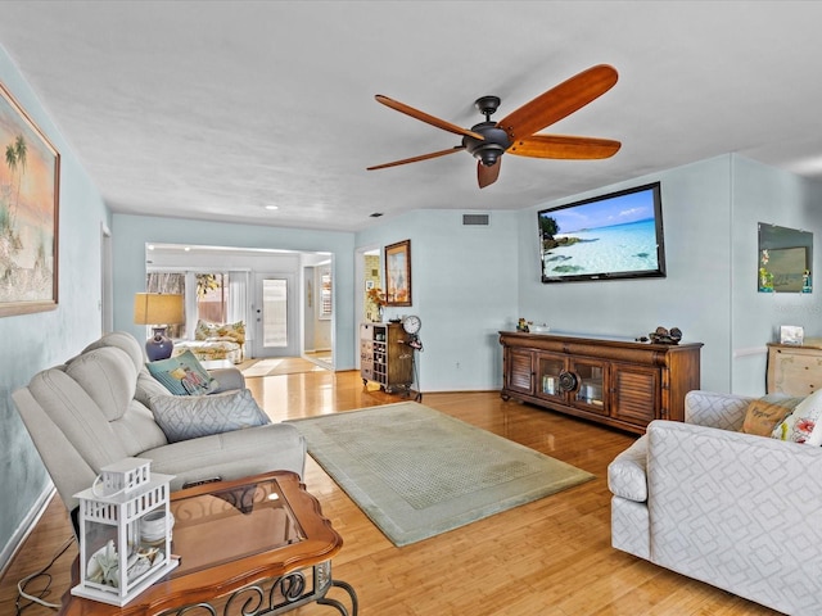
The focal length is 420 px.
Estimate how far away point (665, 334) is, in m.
3.762
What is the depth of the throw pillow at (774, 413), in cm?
199.4
